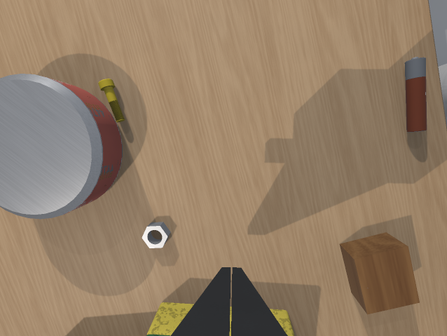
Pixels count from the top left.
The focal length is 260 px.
distance camera the bolt located at (111, 98)
Roughly is fine. Somewhere near 17 centimeters.
Could you estimate how far the battery located at (415, 94) is from the camera? Roughly is fine. About 16 centimeters.
Distance of the block located at (380, 273) from the lens? Roughly is fine. That's 16 centimeters.
Q: distance between the bolt located at (111, 98) and the nut located at (155, 241)? Roughly is fine. They're about 10 centimeters apart.
Can you tell how far pixel (182, 271) is from the camera? Roughly is fine. About 19 centimeters.
